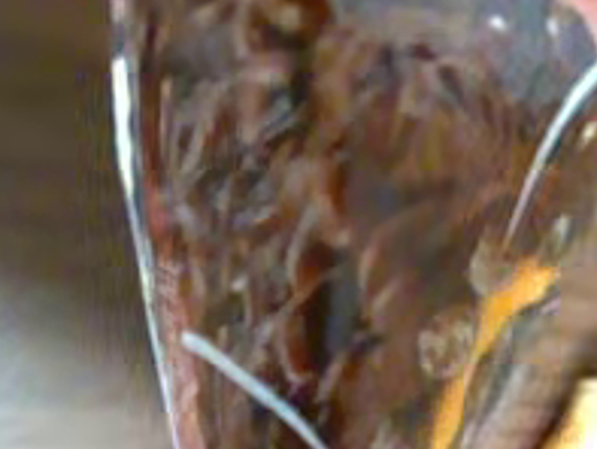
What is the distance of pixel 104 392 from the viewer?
0.108 meters

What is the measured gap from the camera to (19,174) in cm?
9.4

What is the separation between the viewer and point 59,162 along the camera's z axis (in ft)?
0.312

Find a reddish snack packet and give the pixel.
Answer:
(359, 238)

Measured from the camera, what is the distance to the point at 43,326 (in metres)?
0.101
